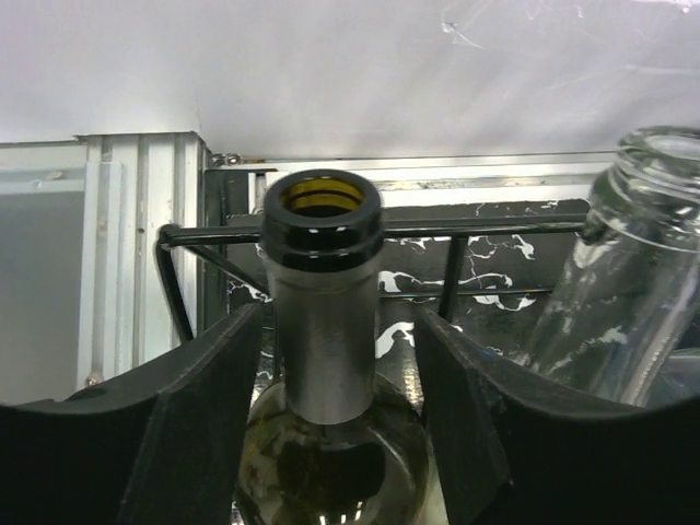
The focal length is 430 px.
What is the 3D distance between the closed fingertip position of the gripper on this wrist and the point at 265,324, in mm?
181

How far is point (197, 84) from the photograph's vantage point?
27.0 centimetres

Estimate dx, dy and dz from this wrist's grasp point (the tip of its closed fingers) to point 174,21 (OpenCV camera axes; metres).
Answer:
(-0.083, -0.143, 0.066)

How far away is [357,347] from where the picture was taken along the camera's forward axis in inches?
4.50

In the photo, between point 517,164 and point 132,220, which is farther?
point 517,164

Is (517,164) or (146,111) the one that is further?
(517,164)

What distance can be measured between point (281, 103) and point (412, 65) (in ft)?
0.30

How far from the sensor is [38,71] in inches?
10.03

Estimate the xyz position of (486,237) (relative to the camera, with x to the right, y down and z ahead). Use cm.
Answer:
(11.2, -2.2, 33.2)

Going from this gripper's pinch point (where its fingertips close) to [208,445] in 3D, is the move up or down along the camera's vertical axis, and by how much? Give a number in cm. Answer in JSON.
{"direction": "down", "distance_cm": 2.0}

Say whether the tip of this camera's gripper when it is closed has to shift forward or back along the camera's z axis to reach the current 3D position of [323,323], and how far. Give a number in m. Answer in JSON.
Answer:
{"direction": "back", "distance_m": 0.044}

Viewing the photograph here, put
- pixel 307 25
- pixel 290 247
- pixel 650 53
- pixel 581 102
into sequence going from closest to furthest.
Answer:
pixel 290 247, pixel 307 25, pixel 650 53, pixel 581 102

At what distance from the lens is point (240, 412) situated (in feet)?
0.39

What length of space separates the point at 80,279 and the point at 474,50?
1.049 feet

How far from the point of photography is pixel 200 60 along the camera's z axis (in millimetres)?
247

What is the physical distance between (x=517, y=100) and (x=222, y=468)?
29.3 cm

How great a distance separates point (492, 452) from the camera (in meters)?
0.07

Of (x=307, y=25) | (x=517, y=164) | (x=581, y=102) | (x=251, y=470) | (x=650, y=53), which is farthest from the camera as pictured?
(x=517, y=164)

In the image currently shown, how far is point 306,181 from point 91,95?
253 millimetres

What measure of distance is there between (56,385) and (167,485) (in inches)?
12.26

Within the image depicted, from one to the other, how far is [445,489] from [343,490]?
0.04 m

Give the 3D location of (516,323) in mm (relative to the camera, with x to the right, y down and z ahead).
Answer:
(132, 43, 322)

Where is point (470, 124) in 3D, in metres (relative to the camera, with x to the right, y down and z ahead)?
(0.098, -0.108, 0.324)

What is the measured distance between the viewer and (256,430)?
147mm

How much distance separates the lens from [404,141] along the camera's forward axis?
351 mm

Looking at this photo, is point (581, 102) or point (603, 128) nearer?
point (581, 102)

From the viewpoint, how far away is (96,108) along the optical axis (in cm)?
29.8
